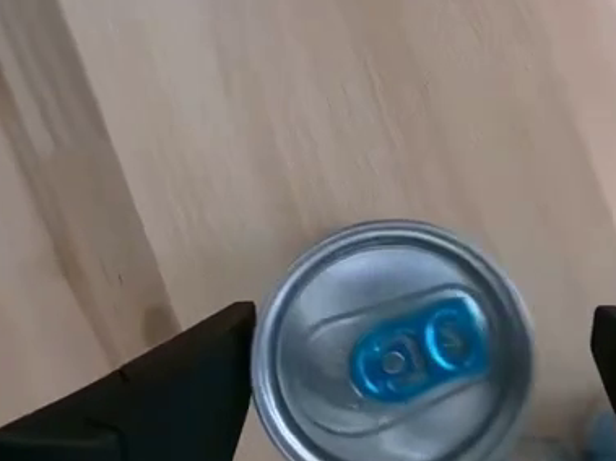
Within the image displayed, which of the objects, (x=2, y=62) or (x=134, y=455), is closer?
(x=134, y=455)

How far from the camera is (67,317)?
0.289 metres

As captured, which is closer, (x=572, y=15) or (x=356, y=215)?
(x=356, y=215)

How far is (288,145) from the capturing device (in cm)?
23.4

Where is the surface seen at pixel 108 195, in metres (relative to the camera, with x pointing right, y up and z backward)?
(-0.100, 0.018, -0.287)

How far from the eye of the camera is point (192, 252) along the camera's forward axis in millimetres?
237

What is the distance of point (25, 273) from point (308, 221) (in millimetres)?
157

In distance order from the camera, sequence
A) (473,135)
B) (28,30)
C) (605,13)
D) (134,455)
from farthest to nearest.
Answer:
(28,30) → (605,13) → (473,135) → (134,455)

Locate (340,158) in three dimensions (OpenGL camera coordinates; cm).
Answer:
(1.5, 3.2, -23.1)

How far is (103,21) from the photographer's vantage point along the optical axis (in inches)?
9.48

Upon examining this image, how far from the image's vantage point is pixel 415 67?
0.228 metres

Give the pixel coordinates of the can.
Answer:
[395,354]

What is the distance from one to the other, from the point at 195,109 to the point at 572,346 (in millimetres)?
197

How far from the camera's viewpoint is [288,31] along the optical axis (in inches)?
9.19

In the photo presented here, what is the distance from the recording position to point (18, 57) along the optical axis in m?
0.291

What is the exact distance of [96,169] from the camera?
28.8 centimetres

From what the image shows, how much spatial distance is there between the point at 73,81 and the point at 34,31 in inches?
1.26

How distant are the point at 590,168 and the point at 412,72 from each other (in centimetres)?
9.1
